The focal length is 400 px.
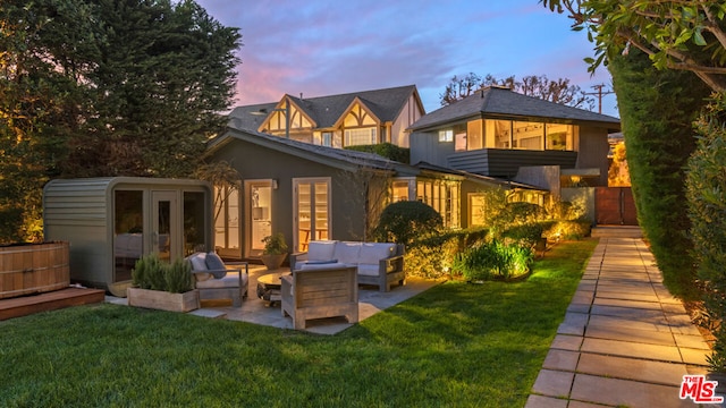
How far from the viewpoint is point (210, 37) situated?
42.5 ft

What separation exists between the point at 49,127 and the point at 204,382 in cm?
828

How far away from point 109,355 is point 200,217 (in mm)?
5800

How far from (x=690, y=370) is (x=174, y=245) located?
9.10 metres

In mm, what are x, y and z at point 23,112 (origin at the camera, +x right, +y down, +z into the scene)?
(-7431, -1997, 8828)

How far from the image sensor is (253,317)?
613cm

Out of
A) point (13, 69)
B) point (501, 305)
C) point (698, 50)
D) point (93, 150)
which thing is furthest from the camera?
point (93, 150)

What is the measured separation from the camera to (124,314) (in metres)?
6.19

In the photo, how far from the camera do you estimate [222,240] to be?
41.9ft

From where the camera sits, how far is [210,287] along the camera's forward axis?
6.83 meters

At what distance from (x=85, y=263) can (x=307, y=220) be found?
5.58m

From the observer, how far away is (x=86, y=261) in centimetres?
797

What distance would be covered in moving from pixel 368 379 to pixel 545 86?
35.6 metres

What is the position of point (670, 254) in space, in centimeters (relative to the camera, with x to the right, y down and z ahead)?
(464, 76, 608)

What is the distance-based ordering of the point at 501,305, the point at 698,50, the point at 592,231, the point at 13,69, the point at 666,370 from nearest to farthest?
the point at 666,370, the point at 698,50, the point at 501,305, the point at 13,69, the point at 592,231

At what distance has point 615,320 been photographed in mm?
5555

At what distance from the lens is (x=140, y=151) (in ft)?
35.7

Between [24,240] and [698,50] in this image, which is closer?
[698,50]

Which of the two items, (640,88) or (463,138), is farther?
(463,138)

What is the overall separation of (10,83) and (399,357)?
372 inches

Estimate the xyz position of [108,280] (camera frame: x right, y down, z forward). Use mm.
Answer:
(-4860, 1461, 7703)

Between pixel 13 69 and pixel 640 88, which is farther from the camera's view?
pixel 13 69

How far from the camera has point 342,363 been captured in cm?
426
